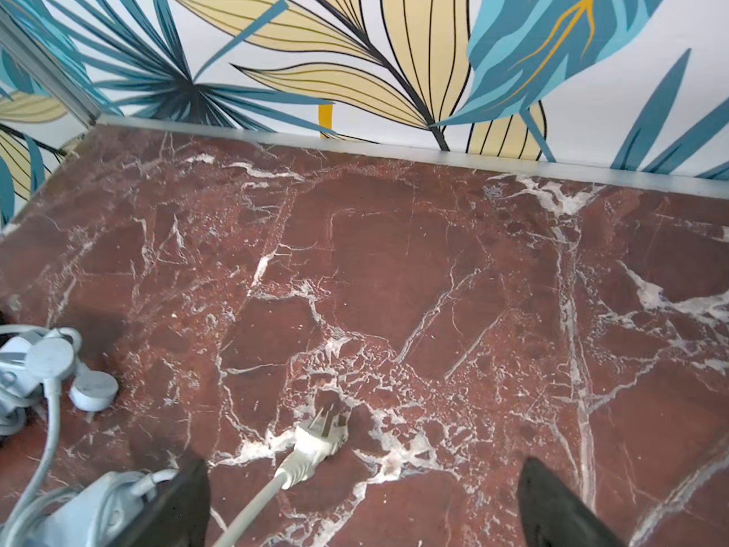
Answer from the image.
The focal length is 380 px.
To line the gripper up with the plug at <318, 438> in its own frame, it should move 3.4 centimetres to the left and 15.9 centimetres down.
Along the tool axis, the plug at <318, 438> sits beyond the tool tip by 14.3 centimetres.
